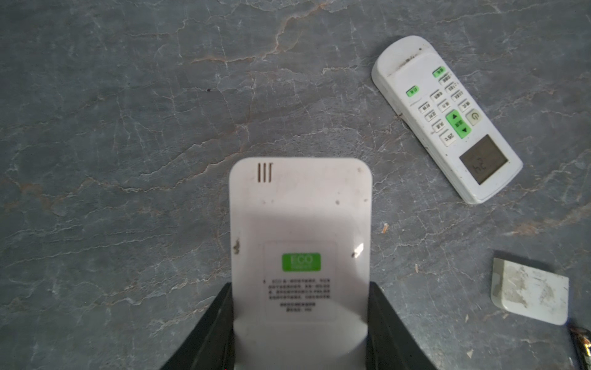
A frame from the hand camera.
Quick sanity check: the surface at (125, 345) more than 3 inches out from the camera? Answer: yep
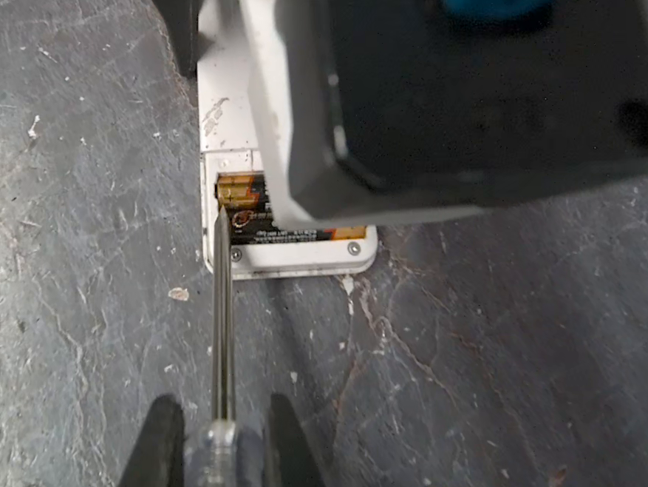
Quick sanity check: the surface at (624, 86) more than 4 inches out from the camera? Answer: nope
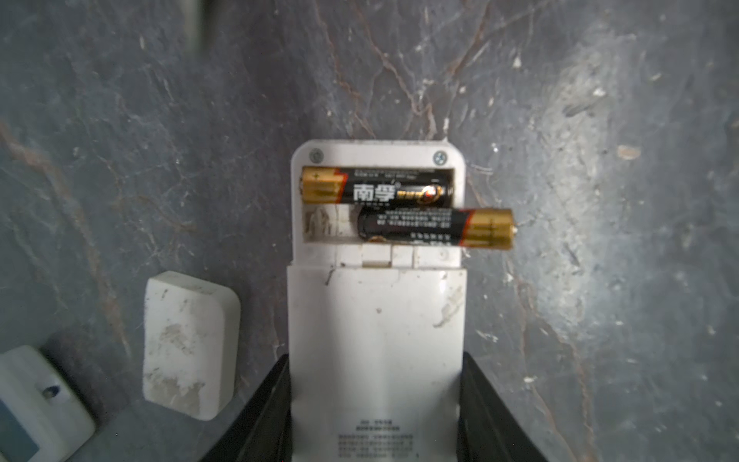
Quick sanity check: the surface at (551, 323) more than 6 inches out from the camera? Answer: nope
